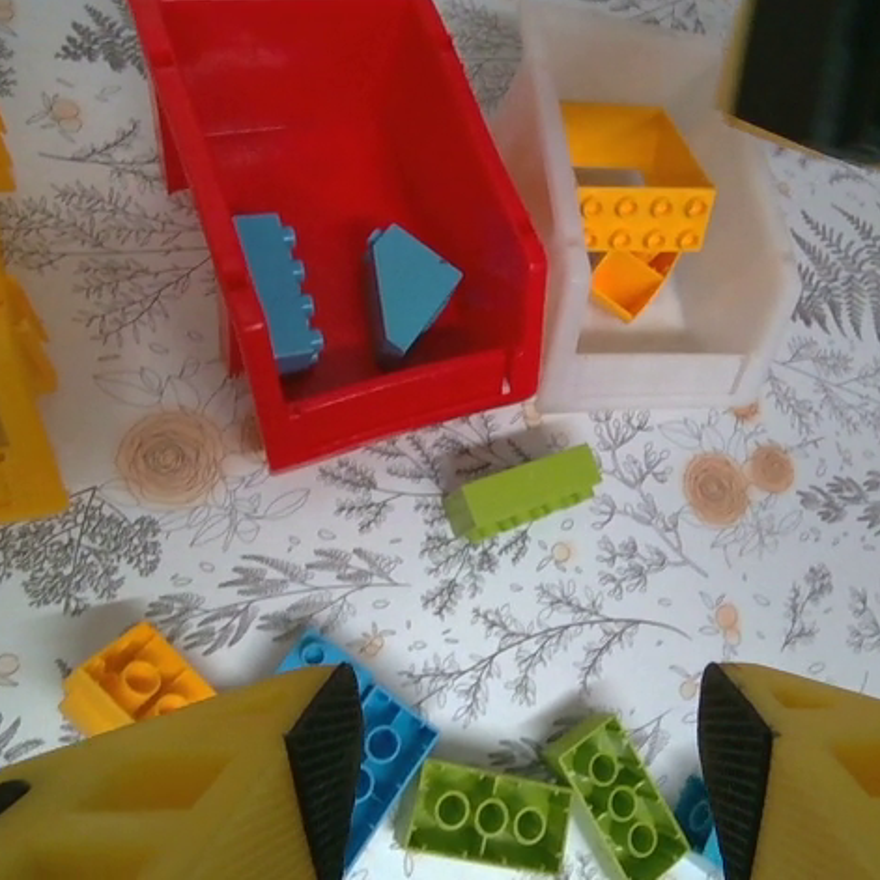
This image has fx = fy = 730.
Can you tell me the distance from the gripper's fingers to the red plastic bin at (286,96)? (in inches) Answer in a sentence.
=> Right now, the red plastic bin at (286,96) is 12.6 in from the gripper tips.
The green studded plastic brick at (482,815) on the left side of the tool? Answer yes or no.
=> yes
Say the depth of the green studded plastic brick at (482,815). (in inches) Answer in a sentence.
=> In this image, the depth of the green studded plastic brick at (482,815) is roughly 10.9 in.
